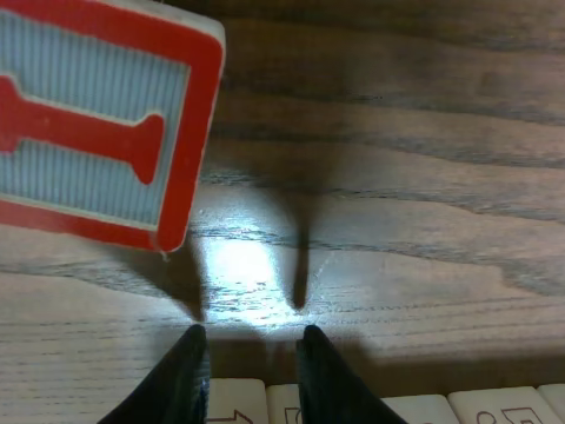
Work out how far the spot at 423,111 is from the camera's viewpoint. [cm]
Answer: 8.0 centimeters.
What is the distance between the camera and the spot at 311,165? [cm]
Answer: 8.3 centimeters.
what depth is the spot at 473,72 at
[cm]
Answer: 7.8 centimeters.
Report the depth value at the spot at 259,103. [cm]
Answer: 7.5 centimeters.
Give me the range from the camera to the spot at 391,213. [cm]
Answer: 9.2 centimeters.
